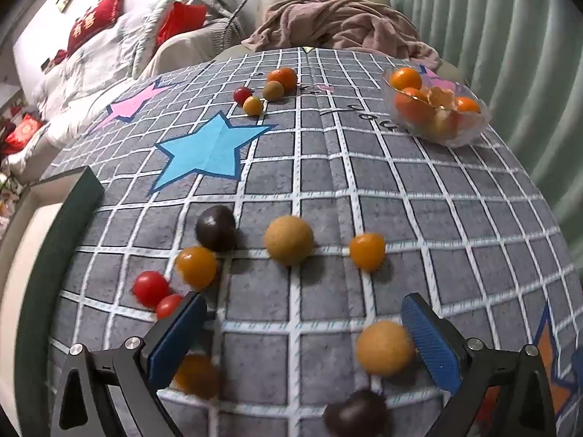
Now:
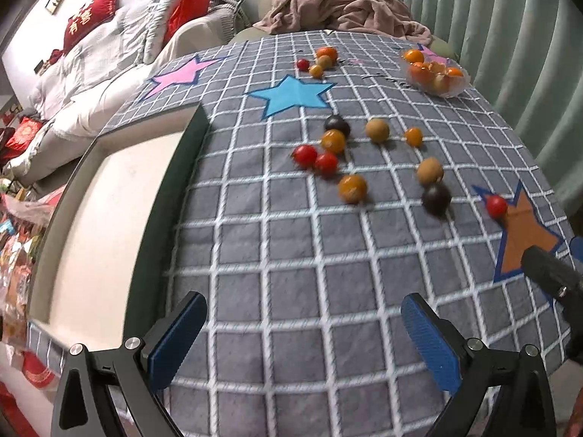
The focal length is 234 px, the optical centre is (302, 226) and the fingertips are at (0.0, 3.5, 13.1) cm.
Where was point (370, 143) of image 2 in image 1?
[273, 265]
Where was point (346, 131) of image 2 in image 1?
[226, 244]
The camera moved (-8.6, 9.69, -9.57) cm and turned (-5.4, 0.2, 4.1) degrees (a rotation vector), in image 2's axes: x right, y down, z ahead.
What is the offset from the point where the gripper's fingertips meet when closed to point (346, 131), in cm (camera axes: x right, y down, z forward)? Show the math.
Match in image 1: (226, 244)
Lens distortion: small
Without the rotation = (226, 244) rotated by (5.4, -0.2, -4.1) degrees = (226, 227)
Shift in x = 226 - 346 = -120 px
Pixels from centre = 226 - 302 = -76 px
Depth = (focal length × move right - pixels from centre × move ahead) / shift = (234 × (-8.6) - (-76) × (-9.57)) / (-120) = (-2012.4 - 727.32) / (-120) = -2739.72 / (-120) = 22.8 cm
Right of the camera ≈ 4.6 cm
Down from the camera ≈ -10.0 cm
From the fingertips = (right, down, depth) - fingertips = (4.6, -10.0, 22.8) - (0.0, 3.5, 13.1) = (4.6, -13.5, 9.7) cm
Between the fingers? no
